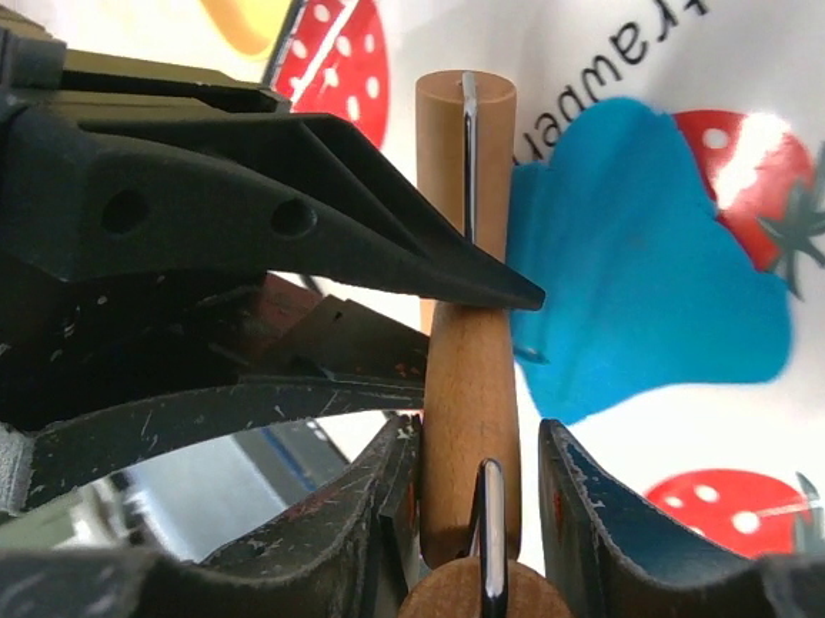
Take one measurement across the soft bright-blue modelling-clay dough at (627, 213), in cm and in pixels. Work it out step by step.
True span: about 9.2 cm
Endpoints: (603, 101), (664, 384)
Span in pixels = sqrt((664 - 603)^2 + (384 - 101)^2) = 289 px
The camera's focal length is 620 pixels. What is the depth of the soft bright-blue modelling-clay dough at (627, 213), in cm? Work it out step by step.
Depth = focal length * true span / span in pixels = 620 * 9.2 / 289 = 19.7 cm
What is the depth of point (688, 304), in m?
0.189
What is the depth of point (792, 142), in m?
0.153
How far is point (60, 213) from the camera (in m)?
0.086
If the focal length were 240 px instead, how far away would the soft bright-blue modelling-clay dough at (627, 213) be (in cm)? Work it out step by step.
Depth = focal length * true span / span in pixels = 240 * 9.2 / 289 = 7.6 cm
